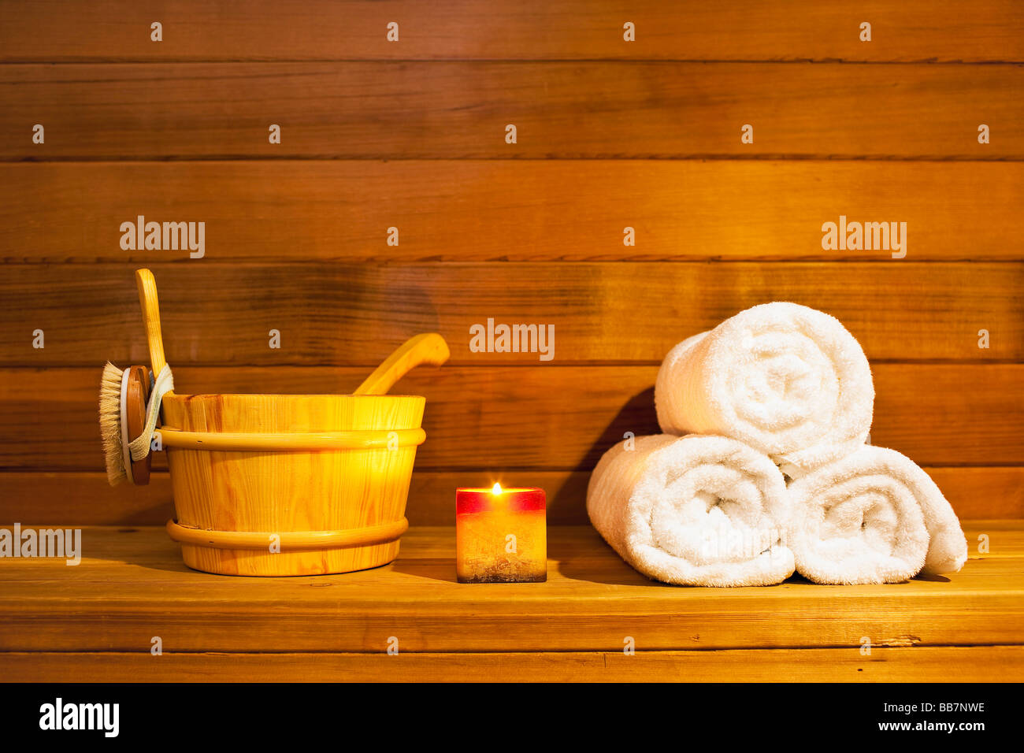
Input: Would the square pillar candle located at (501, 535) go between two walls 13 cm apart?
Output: Yep.
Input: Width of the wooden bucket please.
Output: About 21.2 cm across.
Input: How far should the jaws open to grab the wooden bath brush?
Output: Close to 6.8 cm.
